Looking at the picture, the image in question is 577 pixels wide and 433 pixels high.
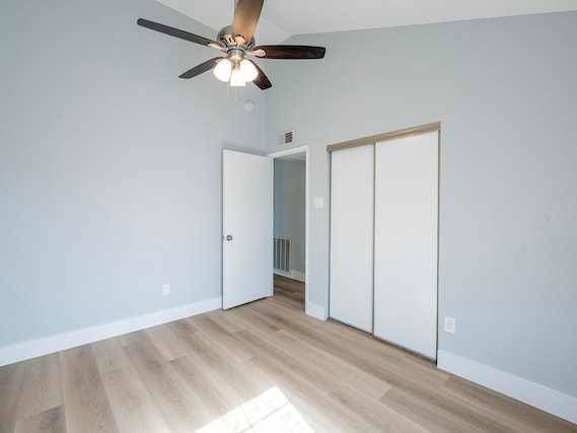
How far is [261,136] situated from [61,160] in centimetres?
230

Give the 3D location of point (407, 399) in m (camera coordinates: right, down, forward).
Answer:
(0.80, 1.24, 1.84)

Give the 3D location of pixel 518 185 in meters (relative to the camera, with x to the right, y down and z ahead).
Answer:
(1.54, -0.21, 1.86)

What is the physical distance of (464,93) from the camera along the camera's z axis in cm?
207

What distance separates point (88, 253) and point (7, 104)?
1.36m

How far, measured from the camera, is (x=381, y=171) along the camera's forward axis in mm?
2607

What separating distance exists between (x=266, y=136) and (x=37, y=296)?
120 inches

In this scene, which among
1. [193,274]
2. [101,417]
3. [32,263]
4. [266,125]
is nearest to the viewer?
[101,417]

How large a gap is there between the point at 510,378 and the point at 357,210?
1708 millimetres

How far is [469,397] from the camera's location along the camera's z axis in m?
1.88

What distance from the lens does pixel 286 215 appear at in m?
4.95

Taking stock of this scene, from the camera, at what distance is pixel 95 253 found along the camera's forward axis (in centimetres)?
246

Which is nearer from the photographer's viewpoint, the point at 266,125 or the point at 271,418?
the point at 271,418

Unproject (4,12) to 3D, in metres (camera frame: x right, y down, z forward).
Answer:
(-2.27, -1.63, 2.00)

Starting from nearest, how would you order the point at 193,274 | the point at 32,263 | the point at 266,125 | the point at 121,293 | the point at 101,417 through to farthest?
the point at 101,417 < the point at 32,263 < the point at 121,293 < the point at 193,274 < the point at 266,125

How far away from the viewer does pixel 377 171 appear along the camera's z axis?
2.64 meters

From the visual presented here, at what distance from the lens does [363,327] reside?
281cm

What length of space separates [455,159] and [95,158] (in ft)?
10.3

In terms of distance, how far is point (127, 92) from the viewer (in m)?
2.61

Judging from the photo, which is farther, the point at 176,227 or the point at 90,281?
the point at 176,227

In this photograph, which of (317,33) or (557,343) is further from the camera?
(317,33)

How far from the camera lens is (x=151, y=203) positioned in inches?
109

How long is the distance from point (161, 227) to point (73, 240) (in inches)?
30.8
